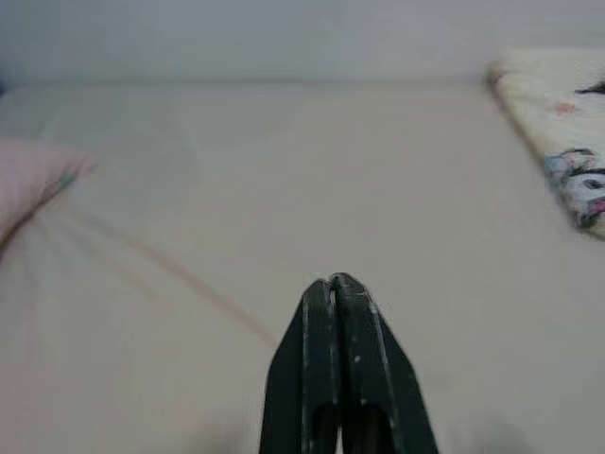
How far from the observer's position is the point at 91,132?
83.8cm

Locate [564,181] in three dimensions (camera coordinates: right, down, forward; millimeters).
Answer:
(425, -74, 628)

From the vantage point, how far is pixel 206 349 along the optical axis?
488 millimetres

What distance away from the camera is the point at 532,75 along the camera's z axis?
843 mm

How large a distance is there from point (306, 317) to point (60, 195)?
30.15 inches

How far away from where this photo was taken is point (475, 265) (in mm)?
557

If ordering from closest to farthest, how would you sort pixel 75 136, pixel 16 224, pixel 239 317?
pixel 239 317 → pixel 16 224 → pixel 75 136

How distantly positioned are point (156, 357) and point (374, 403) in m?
0.483

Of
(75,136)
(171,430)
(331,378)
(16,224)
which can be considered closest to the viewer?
(331,378)

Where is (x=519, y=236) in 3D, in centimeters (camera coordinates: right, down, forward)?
(32.8, 1.6, 59.0)

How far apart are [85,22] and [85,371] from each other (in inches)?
31.65

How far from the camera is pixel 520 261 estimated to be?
21.95 inches

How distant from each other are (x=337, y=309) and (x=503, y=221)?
60.9 centimetres

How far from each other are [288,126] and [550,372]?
2.055 ft

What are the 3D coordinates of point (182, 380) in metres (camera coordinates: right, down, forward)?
(-0.148, 0.186, 0.463)

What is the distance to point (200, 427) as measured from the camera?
43.0 centimetres

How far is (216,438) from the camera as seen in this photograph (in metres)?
0.421

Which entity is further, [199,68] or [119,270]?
[199,68]

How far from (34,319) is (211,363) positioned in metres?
0.265

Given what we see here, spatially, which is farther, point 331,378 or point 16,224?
point 16,224

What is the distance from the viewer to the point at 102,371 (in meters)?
0.475

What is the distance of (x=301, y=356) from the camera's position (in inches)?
3.03

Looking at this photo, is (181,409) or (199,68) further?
(199,68)
